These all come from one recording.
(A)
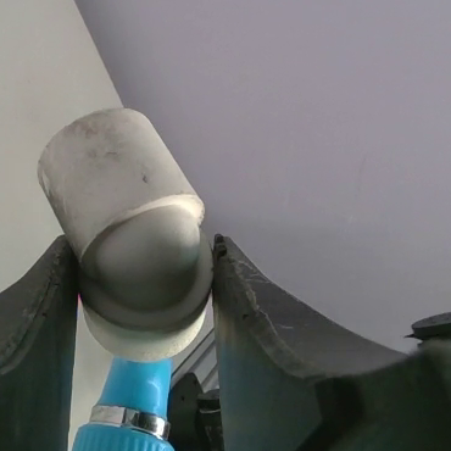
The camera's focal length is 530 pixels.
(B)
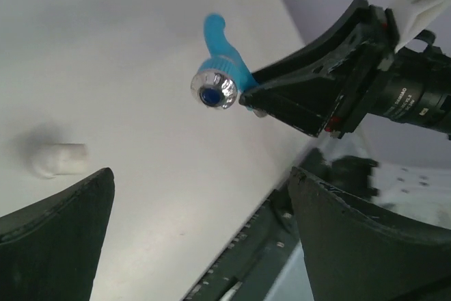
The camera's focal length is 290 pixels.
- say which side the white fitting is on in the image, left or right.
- Left.
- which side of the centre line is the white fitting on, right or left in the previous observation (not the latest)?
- Left.
